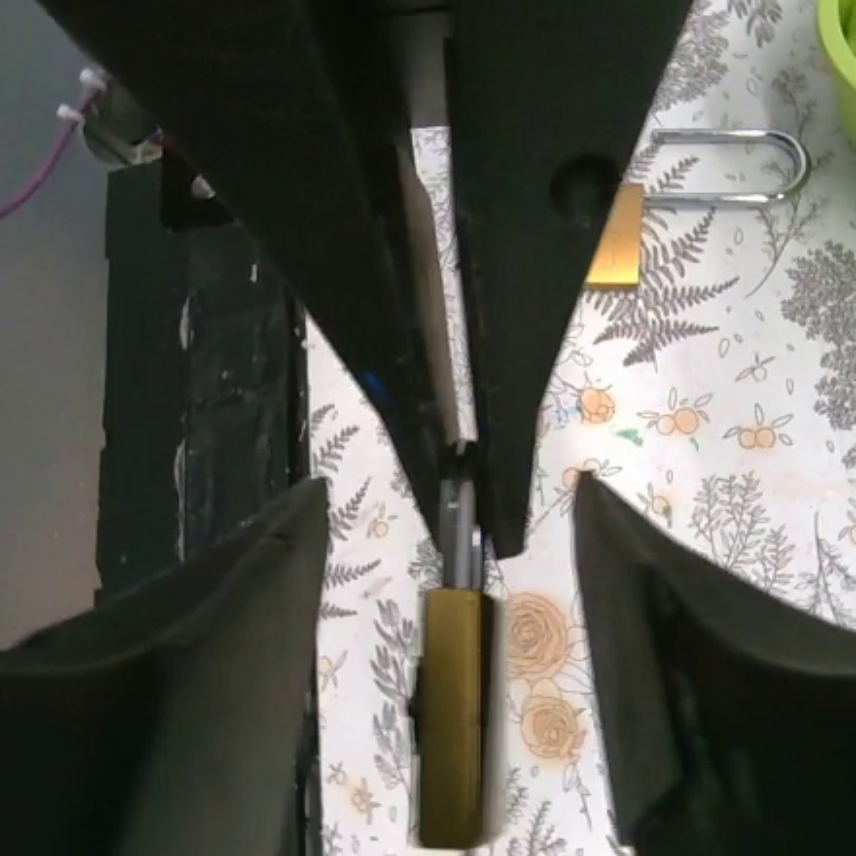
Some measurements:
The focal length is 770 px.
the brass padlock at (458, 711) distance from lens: 97mm.
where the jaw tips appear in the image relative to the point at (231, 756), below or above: Above.
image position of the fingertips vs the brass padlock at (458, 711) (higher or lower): Higher.
